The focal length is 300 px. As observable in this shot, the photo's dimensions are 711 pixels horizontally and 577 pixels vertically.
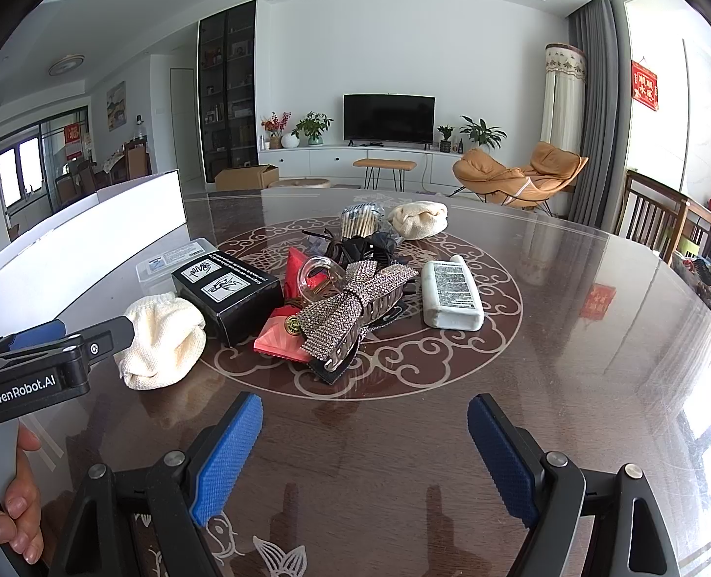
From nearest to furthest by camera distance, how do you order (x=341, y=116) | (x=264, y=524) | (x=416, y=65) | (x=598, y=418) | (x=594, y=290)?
(x=264, y=524) → (x=598, y=418) → (x=594, y=290) → (x=416, y=65) → (x=341, y=116)

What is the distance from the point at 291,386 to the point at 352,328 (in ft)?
0.18

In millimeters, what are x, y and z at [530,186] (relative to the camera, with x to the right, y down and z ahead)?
(1046, -646, 1531)

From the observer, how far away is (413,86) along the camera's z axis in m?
2.46

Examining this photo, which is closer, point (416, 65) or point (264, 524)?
point (264, 524)

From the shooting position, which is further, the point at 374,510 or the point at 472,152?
the point at 472,152

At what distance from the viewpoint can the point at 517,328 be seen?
227mm

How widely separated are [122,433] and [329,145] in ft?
10.19

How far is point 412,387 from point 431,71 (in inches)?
124.89

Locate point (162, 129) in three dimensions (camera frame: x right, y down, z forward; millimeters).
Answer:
(-2963, -2527, 3470)

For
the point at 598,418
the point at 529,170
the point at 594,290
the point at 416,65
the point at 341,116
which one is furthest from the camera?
the point at 341,116

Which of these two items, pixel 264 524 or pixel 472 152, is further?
pixel 472 152

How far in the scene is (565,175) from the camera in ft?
5.21

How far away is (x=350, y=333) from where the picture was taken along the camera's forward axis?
17.0cm

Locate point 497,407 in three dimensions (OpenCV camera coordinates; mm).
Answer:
(48, 40, 88)

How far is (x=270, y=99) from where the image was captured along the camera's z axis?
9.144 ft

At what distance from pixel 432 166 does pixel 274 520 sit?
2.94m

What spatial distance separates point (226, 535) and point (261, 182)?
2993mm

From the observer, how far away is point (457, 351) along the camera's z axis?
20.7cm

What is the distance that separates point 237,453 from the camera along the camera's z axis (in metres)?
0.08

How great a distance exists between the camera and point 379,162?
7.998 ft

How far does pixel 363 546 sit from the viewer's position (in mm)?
96

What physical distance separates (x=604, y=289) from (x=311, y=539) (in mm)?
405
